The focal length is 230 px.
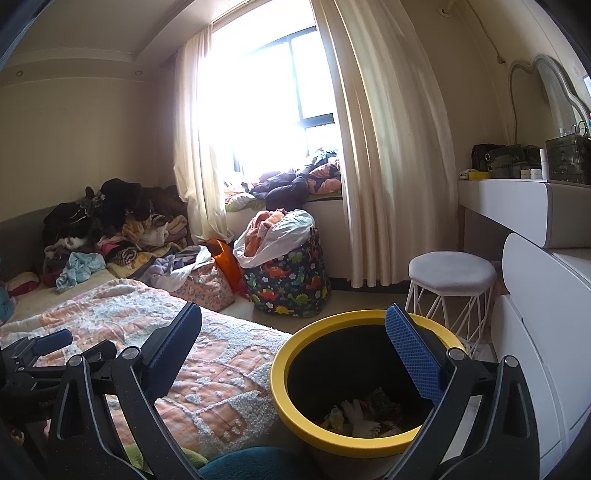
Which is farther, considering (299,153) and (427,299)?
(299,153)

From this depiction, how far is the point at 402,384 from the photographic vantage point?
1.086 feet

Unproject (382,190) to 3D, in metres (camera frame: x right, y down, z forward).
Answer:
(0.473, -0.274, 1.166)

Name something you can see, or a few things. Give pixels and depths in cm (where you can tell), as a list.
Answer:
- white drawers (536, 351)
- trash (354, 414): 34.8 cm
- yellow-rimmed bin (291, 407): 19.9 cm
- stool (451, 271): 63.3 cm

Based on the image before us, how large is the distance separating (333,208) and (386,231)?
0.39 metres

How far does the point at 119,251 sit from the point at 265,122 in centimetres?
197.8

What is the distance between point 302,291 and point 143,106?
2917 mm

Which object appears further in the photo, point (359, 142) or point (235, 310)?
point (235, 310)

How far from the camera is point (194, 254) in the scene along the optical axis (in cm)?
152.8

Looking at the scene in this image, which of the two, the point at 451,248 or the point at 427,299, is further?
the point at 427,299

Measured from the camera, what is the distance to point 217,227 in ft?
5.99

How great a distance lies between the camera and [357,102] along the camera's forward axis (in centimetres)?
109.3

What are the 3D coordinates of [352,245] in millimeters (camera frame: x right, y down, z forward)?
(329, 30, 1286)

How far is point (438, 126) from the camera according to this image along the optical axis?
0.94 metres

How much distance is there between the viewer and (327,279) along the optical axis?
1.45 meters

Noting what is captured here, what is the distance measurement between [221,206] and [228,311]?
0.84 m

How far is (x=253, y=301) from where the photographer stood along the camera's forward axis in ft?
4.72

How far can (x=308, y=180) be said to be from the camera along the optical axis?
1.52 meters
